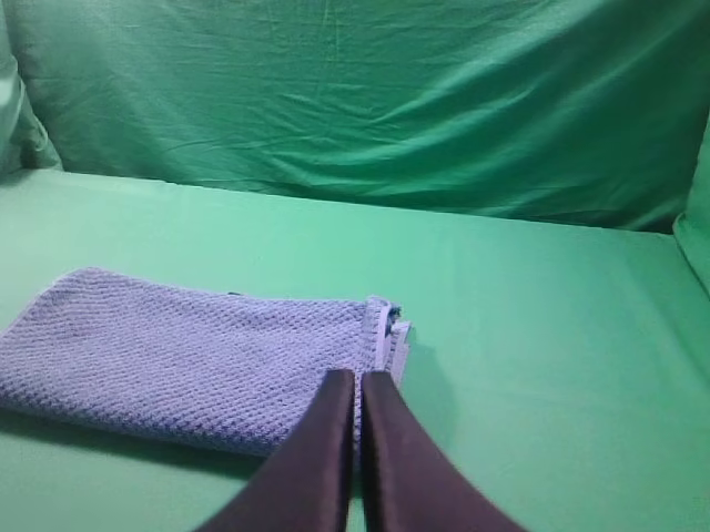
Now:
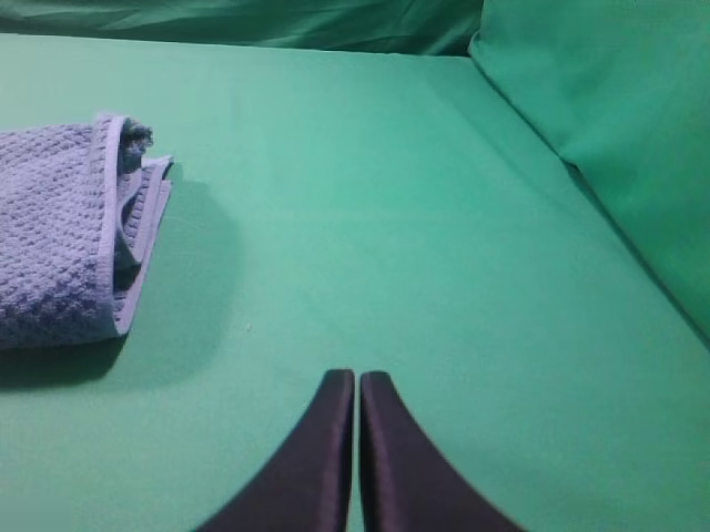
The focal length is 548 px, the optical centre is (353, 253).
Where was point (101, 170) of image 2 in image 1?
[374, 349]
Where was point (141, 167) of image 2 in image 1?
[390, 333]
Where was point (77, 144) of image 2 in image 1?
[354, 317]
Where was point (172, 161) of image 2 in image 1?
[410, 326]
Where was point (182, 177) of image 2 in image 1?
[416, 341]
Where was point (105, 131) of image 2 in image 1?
[377, 316]
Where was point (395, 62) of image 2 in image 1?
[598, 237]
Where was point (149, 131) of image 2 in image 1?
[399, 309]
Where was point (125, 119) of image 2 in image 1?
[390, 307]
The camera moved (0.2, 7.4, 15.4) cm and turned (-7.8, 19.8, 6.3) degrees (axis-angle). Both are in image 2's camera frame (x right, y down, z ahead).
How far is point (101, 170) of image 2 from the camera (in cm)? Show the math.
Same point in image 1: (374, 349)
Lens distortion: small
Corrected for the turn = (374, 349) rotated by (7.8, -19.8, -6.3) degrees = (187, 283)
Shift in y = 283 − 170 = 113 px
Pixels from centre = 283 − 253 = 30 px
Depth = (focal length × move down − pixels from centre × move ahead) / shift = (548 × 7.4 − 30 × 15.4) / 113 = (4055.2 − 462) / 113 = 3593.2 / 113 = 31.8 cm
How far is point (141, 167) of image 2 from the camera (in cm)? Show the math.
Same point in image 1: (390, 333)
Lens distortion: small
Corrected for the turn = (390, 333) rotated by (7.8, -19.8, -6.3) degrees = (202, 265)
Shift in y = 265 − 167 = 98 px
Pixels from centre = 265 − 253 = 12 px
Depth = (focal length × move down − pixels from centre × move ahead) / shift = (548 × 7.4 − 12 × 15.4) / 98 = (4055.2 − 184.8) / 98 = 3870.4 / 98 = 39.5 cm
